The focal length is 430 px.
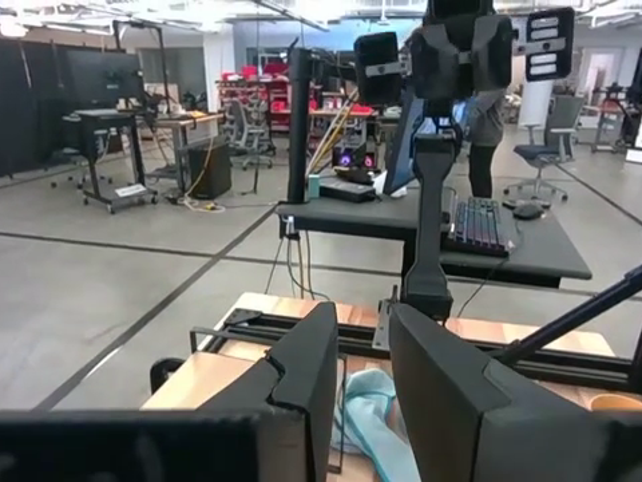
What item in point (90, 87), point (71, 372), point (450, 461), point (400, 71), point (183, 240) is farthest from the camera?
point (90, 87)

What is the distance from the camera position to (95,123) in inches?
163.73

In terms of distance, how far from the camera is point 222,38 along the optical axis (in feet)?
15.780

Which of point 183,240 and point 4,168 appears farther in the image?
point 4,168

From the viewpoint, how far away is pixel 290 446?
4.1 cm

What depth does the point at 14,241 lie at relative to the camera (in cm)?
334.1

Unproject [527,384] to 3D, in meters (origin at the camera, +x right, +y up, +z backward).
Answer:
(0.031, -0.022, -0.064)

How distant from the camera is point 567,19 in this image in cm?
39.0

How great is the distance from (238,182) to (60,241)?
81.42 inches

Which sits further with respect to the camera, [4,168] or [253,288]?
[4,168]

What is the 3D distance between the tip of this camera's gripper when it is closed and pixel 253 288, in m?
2.756

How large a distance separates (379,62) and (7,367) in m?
2.293

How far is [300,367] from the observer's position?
0.071 metres

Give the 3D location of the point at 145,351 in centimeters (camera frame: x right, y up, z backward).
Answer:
(-86.9, -54.6, -213.8)

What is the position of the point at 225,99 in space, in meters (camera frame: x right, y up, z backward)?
(-1.022, 1.512, -4.656)

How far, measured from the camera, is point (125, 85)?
14.486ft

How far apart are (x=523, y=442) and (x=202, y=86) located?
5.426m

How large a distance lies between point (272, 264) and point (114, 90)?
272.9 cm

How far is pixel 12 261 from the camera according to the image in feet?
9.902

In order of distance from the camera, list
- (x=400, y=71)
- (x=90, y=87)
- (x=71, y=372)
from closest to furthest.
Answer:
1. (x=400, y=71)
2. (x=71, y=372)
3. (x=90, y=87)

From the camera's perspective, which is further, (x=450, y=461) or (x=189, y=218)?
(x=189, y=218)

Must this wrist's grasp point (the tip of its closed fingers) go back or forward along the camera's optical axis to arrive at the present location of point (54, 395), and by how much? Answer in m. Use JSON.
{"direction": "forward", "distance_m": 1.722}

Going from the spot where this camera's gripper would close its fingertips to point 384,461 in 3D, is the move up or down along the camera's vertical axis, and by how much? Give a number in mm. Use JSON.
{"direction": "down", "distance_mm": 262}

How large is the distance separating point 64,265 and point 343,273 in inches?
75.82

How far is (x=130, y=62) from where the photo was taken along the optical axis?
4370 millimetres

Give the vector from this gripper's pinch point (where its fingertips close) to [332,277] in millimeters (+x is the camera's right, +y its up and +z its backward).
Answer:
(69, -231, -2851)
